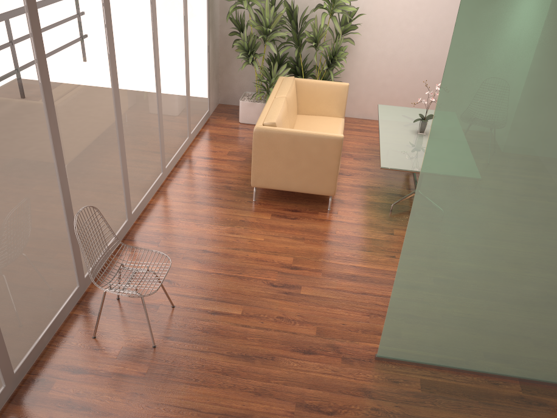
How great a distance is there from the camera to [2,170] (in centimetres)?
295

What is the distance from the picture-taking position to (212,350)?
368 cm

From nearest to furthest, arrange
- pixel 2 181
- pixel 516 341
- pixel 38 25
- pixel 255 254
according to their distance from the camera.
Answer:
pixel 2 181 → pixel 38 25 → pixel 516 341 → pixel 255 254

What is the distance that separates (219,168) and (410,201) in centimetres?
217

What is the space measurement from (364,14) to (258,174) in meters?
3.17

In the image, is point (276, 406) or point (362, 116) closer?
point (276, 406)

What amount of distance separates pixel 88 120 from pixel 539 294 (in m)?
3.26

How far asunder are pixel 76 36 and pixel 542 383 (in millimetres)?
3905

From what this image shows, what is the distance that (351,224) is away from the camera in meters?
5.33

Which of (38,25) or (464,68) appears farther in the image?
(38,25)

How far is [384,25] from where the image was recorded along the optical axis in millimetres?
7375

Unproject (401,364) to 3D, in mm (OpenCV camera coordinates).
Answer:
(862, 1084, 3692)

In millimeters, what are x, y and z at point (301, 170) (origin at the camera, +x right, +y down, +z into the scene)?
(230, -379, 5373)

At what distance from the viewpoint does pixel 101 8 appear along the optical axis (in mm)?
4000

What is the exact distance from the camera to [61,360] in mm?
3501

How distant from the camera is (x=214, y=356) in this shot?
143 inches

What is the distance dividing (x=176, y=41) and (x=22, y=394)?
12.8 ft

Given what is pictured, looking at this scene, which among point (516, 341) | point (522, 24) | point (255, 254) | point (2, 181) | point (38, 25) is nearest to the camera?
point (522, 24)

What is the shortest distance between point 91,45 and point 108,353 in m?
2.17

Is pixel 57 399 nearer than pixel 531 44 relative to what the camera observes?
No

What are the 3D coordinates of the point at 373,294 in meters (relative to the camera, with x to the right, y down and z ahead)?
(0.77, 0.70, 4.37)

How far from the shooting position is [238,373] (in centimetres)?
351

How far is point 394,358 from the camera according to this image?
3.70m
